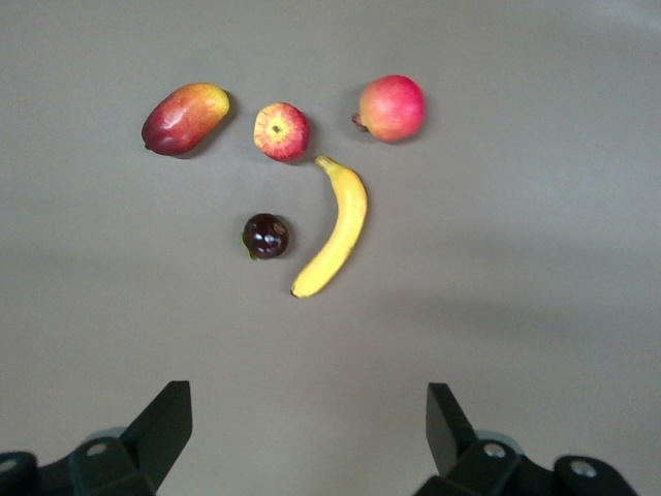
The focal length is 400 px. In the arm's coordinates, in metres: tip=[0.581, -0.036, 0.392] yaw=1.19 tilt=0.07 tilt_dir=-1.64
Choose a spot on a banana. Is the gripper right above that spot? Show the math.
Banana: pixel (332, 257)
Where the gripper would land: (347, 265)
Error right in the image ~ -0.018 m
Error up in the image ~ 0.016 m
Image right, in the arm's axes = (cos(yaw), sin(yaw)) = (cos(1.19), sin(1.19)) = (0.372, 0.928)
Image up, in the arm's axes = (-sin(yaw), cos(yaw)) = (-0.928, 0.372)
Move = error right * image right + error up * image up = -0.018 * (0.372, 0.928) + 0.016 * (-0.928, 0.372) = (-0.022, -0.011) m
New position = tip + move = (0.581, -0.036) + (-0.022, -0.011) = (0.559, -0.047) m
Distance to move = sqrt((-0.022)**2 + (-0.011)**2) = 0.025 m
Lined up (within 0.02 m)? 0.025 >= 0.02, so no
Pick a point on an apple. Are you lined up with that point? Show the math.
Apple: pixel (281, 134)
Where the gripper would land: (347, 265)
Error right in the image ~ -0.073 m
Error up in the image ~ 0.168 m
Image right, in the arm's axes = (cos(yaw), sin(yaw)) = (cos(1.19), sin(1.19)) = (0.372, 0.928)
Image up, in the arm's axes = (-sin(yaw), cos(yaw)) = (-0.928, 0.372)
Move = error right * image right + error up * image up = -0.073 * (0.372, 0.928) + 0.168 * (-0.928, 0.372) = (-0.183, -0.005) m
New position = tip + move = (0.581, -0.036) + (-0.183, -0.005) = (0.398, -0.041) m
Distance to move = sqrt((-0.183)**2 + (-0.005)**2) = 0.183 m
Lined up (within 0.02 m)? 0.183 >= 0.02, so no
